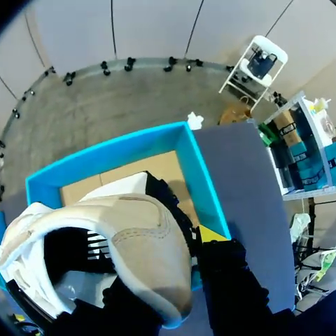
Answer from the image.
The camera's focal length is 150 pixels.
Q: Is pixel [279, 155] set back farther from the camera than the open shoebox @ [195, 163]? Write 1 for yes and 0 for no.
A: 1
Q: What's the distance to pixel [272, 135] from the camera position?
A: 1.045 m
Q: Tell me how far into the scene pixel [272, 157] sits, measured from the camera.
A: 1.147 m
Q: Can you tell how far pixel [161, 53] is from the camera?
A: 1.362 m
